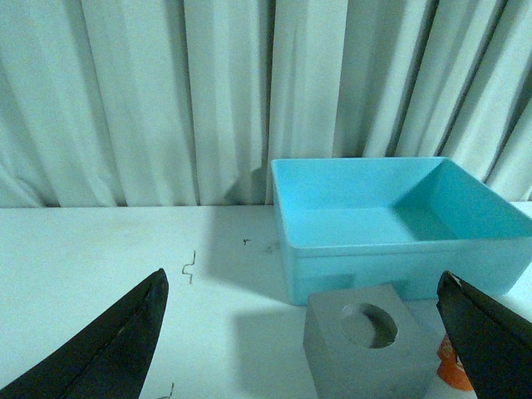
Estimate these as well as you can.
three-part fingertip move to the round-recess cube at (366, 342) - Right by 8.1 centimetres, down by 18.4 centimetres, forward by 11.5 centimetres
